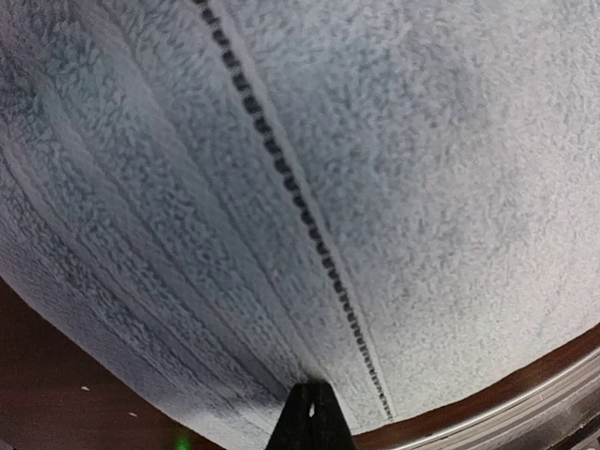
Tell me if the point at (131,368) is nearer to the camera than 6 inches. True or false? true
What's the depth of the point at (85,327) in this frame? 2.7 inches
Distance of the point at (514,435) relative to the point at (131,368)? 12.8 inches
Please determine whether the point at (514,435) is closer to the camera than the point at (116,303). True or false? false
